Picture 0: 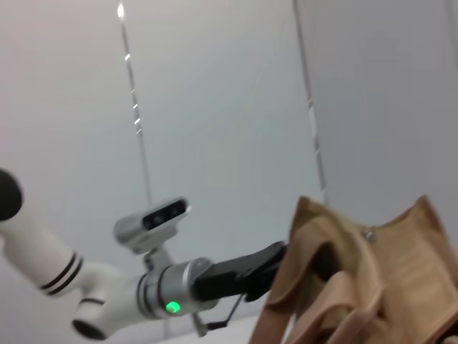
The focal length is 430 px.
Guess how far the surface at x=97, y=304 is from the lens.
~59.3 cm
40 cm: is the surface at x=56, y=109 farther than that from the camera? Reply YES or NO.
YES
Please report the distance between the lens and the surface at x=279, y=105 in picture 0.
~103.6 cm
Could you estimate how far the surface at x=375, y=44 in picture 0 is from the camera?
~84.5 cm
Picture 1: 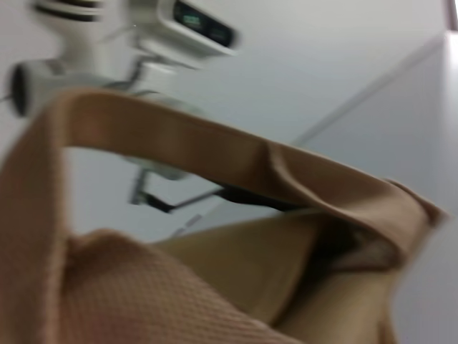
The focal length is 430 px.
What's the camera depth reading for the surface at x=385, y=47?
~105.0 cm
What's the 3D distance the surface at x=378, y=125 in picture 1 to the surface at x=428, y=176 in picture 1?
~19.7 cm
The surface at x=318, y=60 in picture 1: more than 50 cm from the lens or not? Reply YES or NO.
YES
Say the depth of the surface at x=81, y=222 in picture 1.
~87.1 cm
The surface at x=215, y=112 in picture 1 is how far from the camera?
~91.4 cm
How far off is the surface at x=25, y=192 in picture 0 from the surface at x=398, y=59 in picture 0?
~75.1 cm
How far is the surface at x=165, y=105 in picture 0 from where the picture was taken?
~94.7 cm
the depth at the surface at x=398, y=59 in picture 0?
~79.9 cm
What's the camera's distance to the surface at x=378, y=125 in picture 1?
~94.5 cm
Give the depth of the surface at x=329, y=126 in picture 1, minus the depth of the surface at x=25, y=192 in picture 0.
17.1 cm
